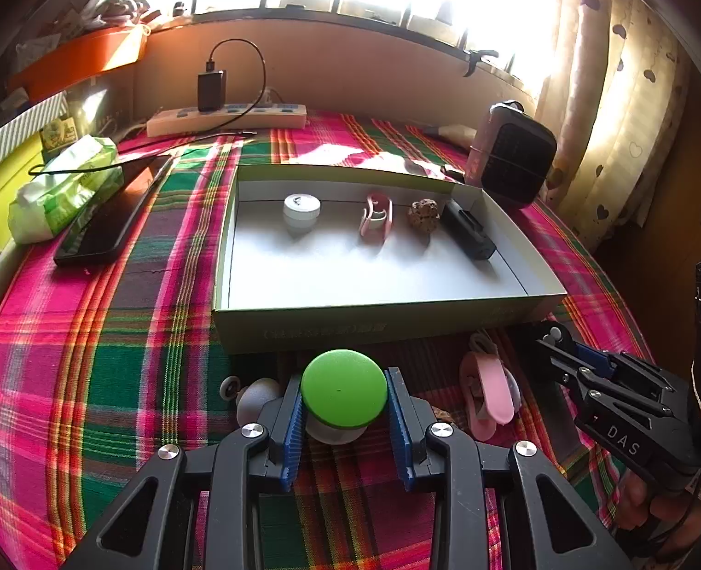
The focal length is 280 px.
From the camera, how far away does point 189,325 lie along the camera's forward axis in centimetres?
13.9

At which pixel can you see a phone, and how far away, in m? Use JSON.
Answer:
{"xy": [111, 217], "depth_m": 0.171}

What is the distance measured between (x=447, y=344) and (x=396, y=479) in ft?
0.29

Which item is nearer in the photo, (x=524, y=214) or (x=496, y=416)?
(x=496, y=416)

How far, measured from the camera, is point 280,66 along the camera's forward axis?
0.42 metres

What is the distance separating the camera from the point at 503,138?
27.6 cm

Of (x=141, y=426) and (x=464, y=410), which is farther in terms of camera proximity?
(x=464, y=410)

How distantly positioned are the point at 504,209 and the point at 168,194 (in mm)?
401

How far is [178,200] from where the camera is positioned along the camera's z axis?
0.21m

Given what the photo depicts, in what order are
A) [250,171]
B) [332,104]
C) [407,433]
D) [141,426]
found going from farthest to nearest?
[332,104] → [250,171] → [141,426] → [407,433]

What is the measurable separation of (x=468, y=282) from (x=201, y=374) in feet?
0.64

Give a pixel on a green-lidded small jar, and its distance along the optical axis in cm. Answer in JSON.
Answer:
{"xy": [344, 388], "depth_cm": 10.1}

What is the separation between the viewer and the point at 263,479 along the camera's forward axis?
0.06 metres

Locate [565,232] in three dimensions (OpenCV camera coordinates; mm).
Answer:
(366, -97, 377)

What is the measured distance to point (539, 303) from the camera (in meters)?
0.17

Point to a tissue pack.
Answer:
(65, 189)

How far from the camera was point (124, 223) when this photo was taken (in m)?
0.17

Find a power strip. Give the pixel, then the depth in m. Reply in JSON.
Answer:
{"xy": [225, 115], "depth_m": 0.334}

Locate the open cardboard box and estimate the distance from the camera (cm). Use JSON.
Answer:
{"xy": [373, 320], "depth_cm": 13.4}

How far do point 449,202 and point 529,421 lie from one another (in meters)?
0.20

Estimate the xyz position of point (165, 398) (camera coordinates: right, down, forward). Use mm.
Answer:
(-91, 55, 110)

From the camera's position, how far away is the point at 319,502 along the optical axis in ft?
0.32
